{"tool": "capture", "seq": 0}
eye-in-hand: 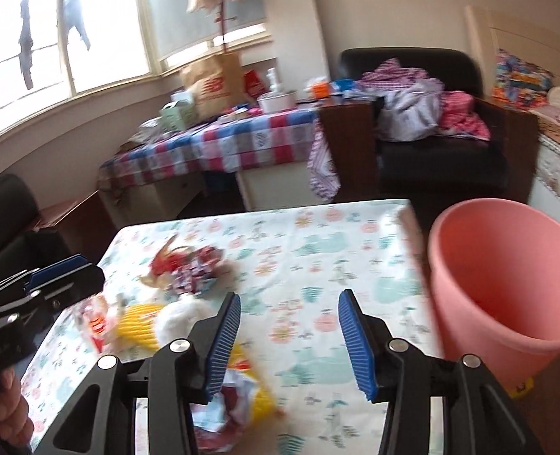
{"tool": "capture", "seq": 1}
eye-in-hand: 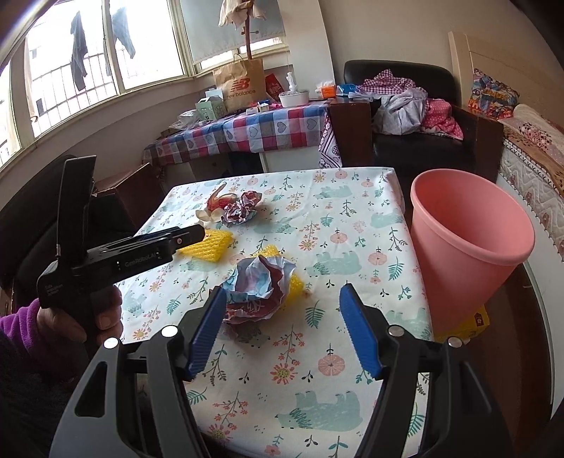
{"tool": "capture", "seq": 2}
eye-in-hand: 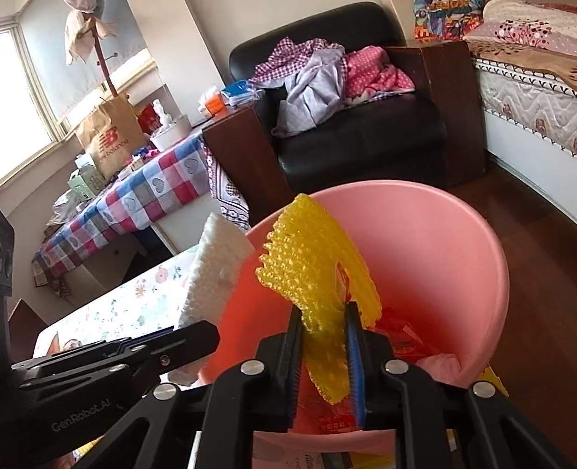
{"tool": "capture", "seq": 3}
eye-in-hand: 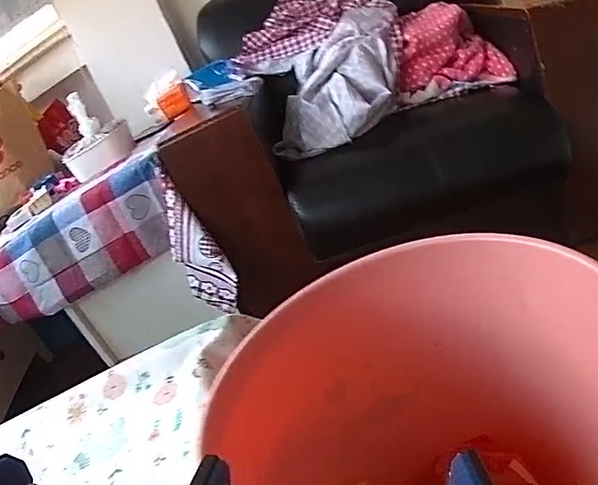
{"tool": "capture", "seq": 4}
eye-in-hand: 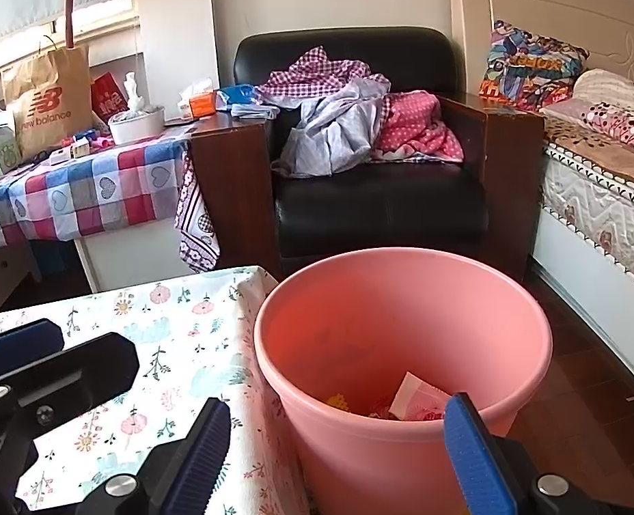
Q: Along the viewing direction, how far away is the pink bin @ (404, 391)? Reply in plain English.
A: The depth is 396 mm.
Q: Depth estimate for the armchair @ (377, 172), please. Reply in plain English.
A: I'd say 1104 mm.
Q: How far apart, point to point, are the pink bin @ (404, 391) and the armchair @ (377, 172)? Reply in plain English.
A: The distance is about 798 mm.
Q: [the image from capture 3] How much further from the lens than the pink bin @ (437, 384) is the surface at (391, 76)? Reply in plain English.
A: Around 675 mm, I think.
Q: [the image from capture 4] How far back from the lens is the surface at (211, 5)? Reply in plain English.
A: Its depth is about 1310 mm.
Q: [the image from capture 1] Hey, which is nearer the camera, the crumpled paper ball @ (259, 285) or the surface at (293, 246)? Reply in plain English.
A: The crumpled paper ball @ (259, 285) is nearer.
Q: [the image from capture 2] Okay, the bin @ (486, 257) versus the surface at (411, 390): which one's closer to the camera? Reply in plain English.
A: Pretty sure it's the surface at (411, 390).
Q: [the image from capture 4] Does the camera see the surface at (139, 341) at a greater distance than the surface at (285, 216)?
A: No
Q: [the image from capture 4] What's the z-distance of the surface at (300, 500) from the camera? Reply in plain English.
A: The surface at (300, 500) sits about 304 mm away.
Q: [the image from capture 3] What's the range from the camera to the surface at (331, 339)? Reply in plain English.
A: It's 307 mm away.
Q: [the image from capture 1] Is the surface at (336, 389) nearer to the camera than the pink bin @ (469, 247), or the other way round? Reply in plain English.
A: Looks like the surface at (336, 389).
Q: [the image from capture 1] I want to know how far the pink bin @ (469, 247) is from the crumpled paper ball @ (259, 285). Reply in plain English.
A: Looks like 229 mm.
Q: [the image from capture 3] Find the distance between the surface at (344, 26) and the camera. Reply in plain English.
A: Roughly 1090 mm from the viewpoint.
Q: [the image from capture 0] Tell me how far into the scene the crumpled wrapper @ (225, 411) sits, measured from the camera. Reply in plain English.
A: I'd say 136 mm.
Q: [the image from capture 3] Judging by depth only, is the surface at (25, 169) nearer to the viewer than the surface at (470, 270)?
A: No
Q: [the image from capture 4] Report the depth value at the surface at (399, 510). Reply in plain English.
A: It's roughly 275 mm from the lens.
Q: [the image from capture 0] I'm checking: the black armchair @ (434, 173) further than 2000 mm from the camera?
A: No
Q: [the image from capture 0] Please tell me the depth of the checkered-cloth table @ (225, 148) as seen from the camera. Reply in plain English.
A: Maybe 1016 mm.
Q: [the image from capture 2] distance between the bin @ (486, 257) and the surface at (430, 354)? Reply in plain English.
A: Somewhere around 171 mm.
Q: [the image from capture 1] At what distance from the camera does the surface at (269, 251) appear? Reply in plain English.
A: Somewhere near 266 mm.
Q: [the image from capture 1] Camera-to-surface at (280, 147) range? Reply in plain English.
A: Roughly 1049 mm.
